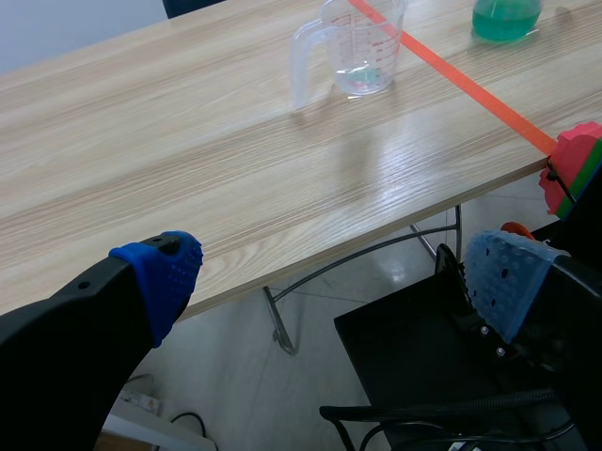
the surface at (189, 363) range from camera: 105.1 cm.
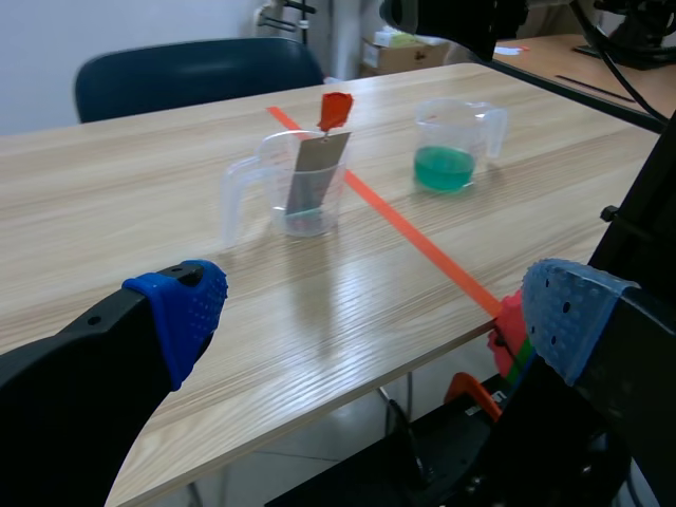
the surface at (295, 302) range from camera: 37.3 cm.
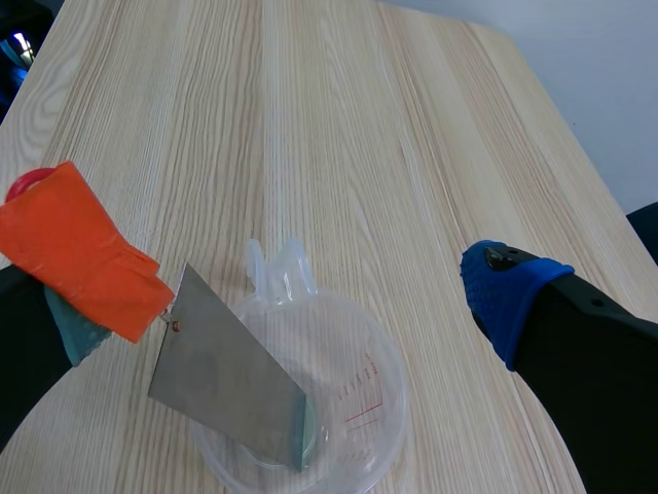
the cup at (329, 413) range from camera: 24.8 cm.
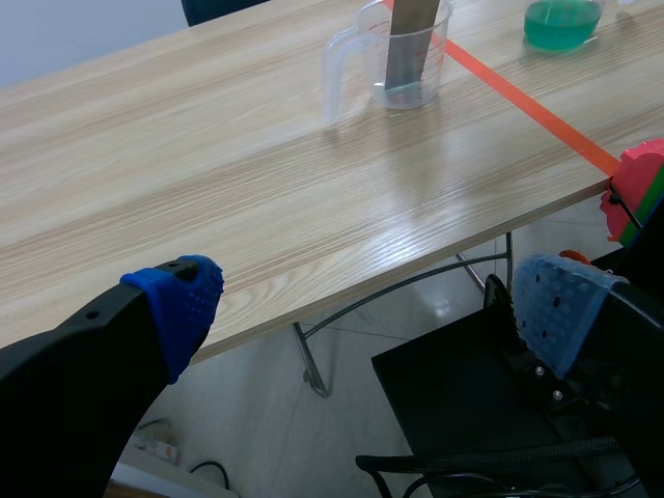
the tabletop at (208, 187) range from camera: 41.1 cm.
